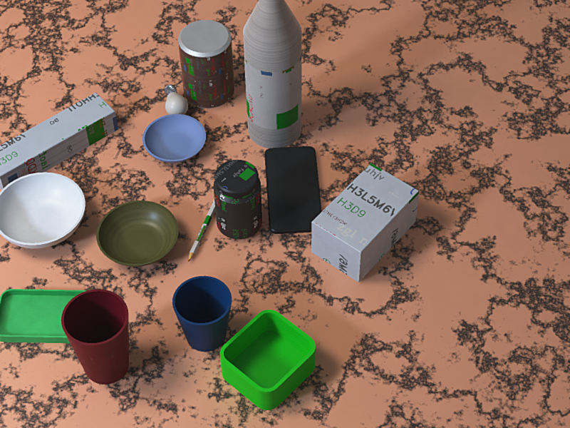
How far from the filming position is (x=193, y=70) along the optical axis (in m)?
1.636

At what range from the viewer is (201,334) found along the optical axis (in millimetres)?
1399

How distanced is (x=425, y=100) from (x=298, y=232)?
0.302 m

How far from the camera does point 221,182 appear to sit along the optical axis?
1479mm

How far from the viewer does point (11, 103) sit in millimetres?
1705

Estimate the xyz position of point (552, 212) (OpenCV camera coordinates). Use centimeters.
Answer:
(35.7, -0.2, 157.2)

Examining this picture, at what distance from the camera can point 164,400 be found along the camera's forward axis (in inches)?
55.17

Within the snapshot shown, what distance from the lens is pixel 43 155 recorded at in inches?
63.05

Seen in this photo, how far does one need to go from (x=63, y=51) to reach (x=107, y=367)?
1.945ft

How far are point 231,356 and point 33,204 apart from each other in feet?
1.202

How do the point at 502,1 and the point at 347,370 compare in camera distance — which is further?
the point at 502,1

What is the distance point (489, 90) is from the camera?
5.615ft

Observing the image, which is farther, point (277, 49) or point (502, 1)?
point (502, 1)

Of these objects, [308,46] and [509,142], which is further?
[308,46]

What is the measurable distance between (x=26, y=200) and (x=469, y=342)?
0.614 metres

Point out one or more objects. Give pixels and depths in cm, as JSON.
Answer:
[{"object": "tray", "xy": [33, 315], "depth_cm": 147.4}, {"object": "bowl", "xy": [174, 138], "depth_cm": 165.5}]

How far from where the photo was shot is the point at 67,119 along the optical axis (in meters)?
1.632

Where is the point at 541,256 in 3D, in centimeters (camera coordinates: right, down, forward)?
(33.3, 5.5, 152.7)
